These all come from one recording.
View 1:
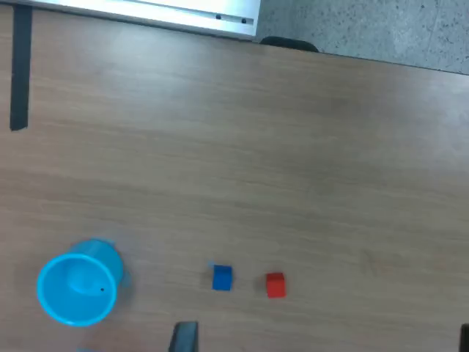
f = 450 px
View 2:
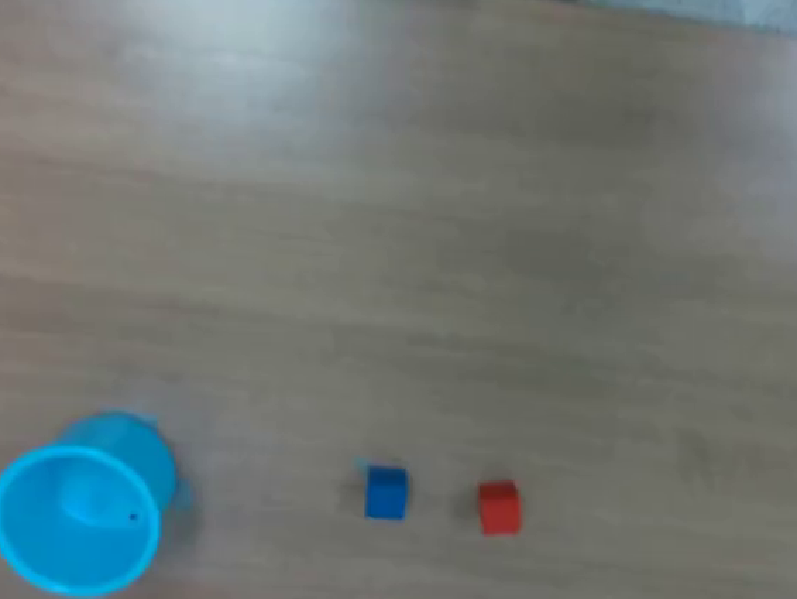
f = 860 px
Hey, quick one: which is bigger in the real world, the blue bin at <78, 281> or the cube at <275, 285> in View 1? blue bin
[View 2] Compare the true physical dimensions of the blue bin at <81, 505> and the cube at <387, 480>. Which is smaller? cube
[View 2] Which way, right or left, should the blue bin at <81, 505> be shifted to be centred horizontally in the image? right
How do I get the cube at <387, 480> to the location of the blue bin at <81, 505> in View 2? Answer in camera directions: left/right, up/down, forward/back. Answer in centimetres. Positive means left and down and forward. (20.7, 1.9, 2.1)
